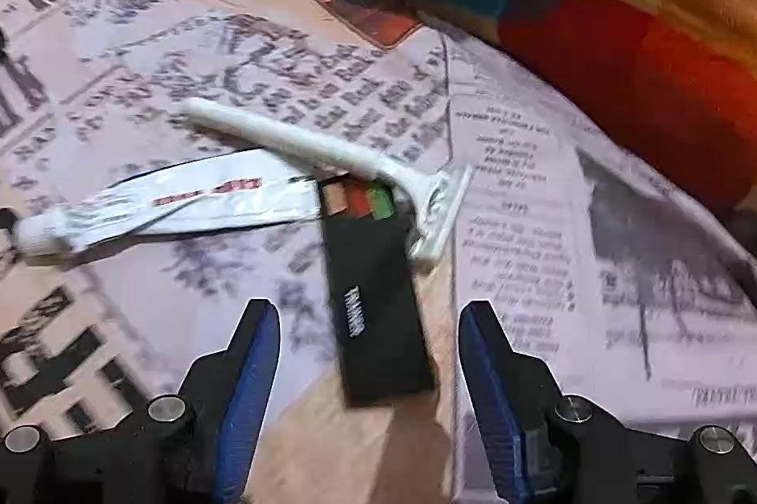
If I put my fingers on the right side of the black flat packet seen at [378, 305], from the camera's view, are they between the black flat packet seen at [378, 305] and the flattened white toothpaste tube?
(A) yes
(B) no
B
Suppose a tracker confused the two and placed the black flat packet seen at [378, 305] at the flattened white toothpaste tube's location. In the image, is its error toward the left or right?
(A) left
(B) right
A
